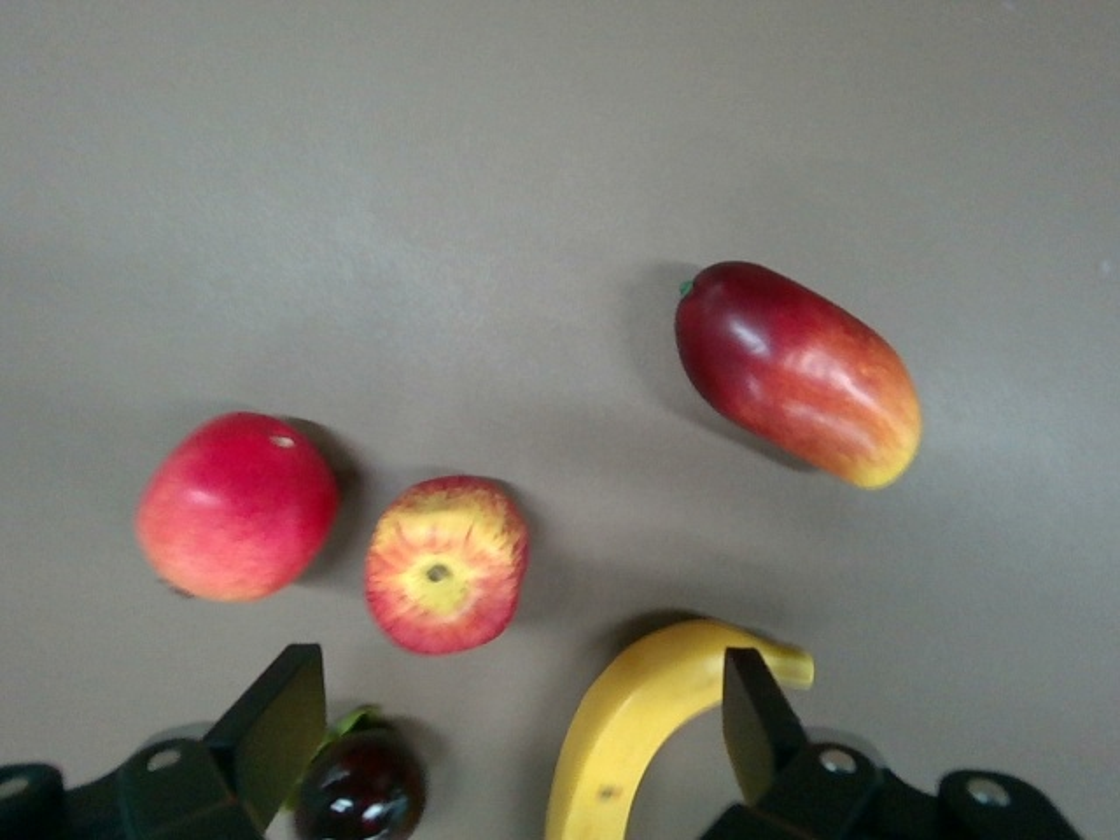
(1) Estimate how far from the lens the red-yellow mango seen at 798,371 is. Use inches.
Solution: 10.6
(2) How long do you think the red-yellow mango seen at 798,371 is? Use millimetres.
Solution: 116
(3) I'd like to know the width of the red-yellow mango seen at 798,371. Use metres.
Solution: 0.063
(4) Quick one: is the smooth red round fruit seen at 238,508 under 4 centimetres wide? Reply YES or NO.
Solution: NO
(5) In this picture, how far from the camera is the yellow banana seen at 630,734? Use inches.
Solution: 11.9
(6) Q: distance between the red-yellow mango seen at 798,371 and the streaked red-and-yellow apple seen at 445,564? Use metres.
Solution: 0.159
